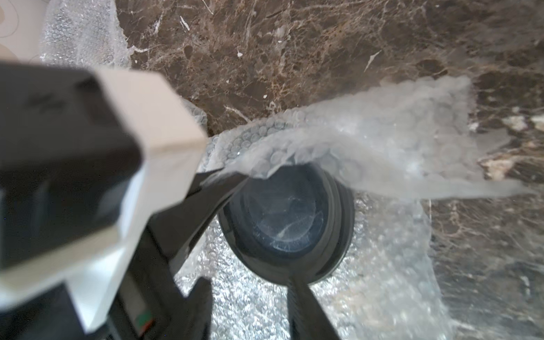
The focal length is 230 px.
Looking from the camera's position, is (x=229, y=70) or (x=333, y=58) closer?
(x=333, y=58)

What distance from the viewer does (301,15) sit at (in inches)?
8.55

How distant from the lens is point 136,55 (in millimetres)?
343

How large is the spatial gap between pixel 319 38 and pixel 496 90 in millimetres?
130

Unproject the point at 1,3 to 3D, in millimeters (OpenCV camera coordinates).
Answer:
(-620, -355, 451)

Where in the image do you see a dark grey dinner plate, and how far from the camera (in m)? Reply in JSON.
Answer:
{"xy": [288, 222], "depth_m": 0.243}

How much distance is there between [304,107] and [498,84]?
13.1 centimetres

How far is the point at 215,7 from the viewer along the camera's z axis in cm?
26.2

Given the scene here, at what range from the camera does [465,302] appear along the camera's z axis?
190 mm

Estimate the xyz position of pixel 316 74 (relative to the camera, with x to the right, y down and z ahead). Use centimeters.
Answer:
(4.0, -8.3, 21.8)

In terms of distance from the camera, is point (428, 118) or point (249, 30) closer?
point (428, 118)

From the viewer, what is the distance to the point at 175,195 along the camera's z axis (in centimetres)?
6.6

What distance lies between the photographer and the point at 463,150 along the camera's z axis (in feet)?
0.586

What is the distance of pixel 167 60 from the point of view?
1.015 ft

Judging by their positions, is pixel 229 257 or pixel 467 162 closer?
pixel 467 162

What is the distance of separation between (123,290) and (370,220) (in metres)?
0.186

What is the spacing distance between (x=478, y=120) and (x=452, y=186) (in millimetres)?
45

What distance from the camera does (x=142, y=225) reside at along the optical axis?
6.4 cm
